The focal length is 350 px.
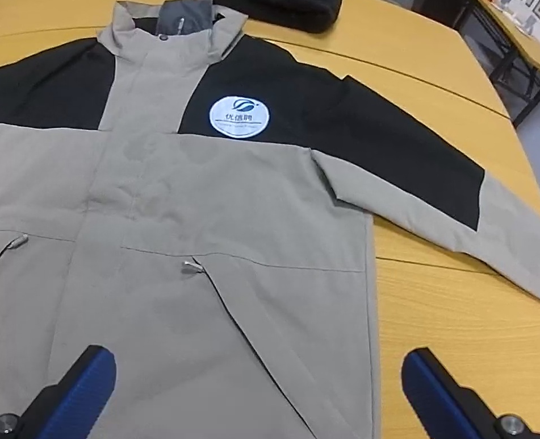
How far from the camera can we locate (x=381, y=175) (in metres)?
0.421

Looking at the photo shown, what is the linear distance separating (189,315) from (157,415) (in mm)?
96

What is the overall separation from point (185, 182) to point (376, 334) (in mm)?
256

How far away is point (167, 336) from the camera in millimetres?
285

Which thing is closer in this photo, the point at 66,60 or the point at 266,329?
the point at 266,329

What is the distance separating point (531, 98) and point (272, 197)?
76.49 inches

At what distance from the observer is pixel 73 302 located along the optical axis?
27.8cm

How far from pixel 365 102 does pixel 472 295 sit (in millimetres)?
302

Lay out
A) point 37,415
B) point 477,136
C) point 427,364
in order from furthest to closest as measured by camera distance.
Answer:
1. point 477,136
2. point 427,364
3. point 37,415

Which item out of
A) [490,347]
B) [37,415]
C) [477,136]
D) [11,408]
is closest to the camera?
[37,415]

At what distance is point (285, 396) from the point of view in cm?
28.0

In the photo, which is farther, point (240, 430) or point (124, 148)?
point (124, 148)

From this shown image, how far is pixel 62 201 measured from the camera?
0.325 m

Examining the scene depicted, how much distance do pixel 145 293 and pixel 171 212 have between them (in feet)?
0.291

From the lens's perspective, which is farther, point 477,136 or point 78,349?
point 477,136

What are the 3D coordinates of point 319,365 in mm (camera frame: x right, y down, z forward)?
(46, 134, 298)

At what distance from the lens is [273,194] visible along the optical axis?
379 mm

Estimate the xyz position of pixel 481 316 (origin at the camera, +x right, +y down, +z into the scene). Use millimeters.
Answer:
(265, 115, 363)

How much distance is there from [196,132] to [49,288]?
0.241m

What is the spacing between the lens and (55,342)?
255mm

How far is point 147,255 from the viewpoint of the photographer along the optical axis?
0.317m

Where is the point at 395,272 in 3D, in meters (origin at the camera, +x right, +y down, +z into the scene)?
(0.141, 0.058, 0.367)

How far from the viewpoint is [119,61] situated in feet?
1.450
